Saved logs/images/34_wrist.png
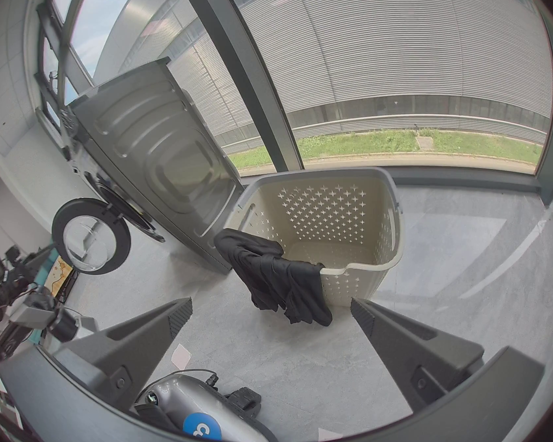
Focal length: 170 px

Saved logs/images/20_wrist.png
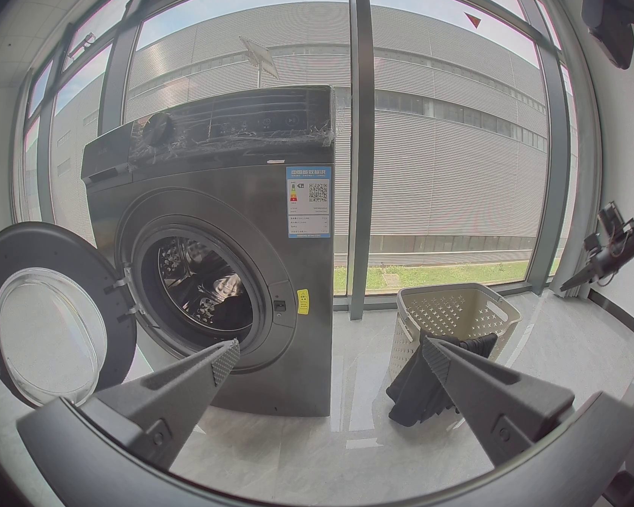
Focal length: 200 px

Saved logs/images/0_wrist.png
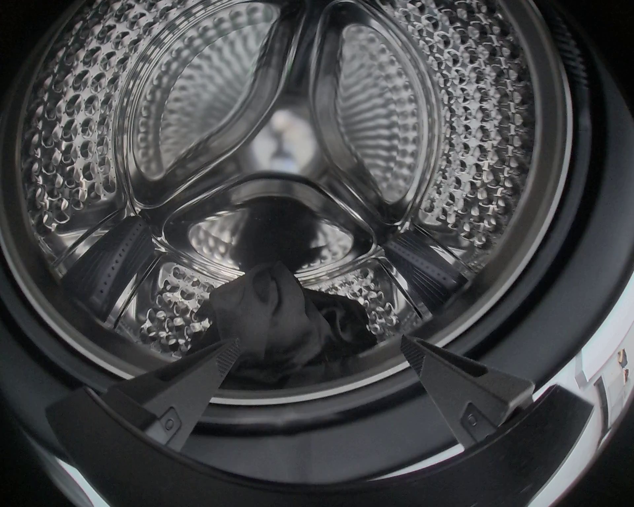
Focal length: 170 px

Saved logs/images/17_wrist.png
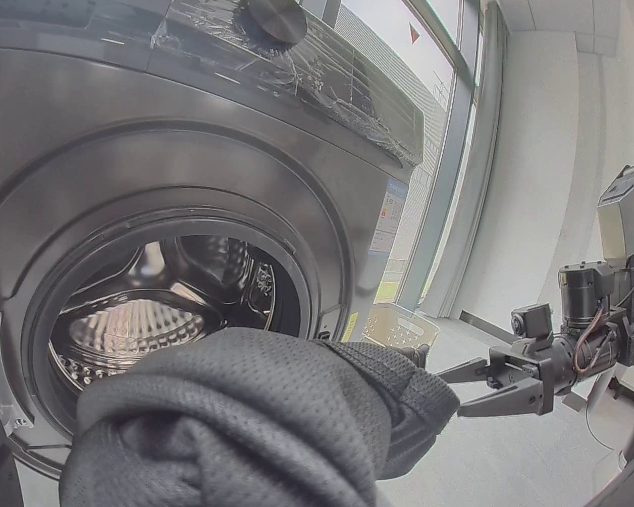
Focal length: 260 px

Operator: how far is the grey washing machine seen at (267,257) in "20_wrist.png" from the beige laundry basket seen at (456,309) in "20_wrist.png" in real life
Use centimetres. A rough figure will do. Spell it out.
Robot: Seventy-three centimetres
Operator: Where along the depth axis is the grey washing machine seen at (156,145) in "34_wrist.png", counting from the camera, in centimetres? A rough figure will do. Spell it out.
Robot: Forty-two centimetres
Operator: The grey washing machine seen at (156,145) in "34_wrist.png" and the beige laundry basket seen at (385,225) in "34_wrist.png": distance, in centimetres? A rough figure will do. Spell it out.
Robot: Sixty-seven centimetres
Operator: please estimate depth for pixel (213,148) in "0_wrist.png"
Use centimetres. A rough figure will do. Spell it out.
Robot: Seventeen centimetres
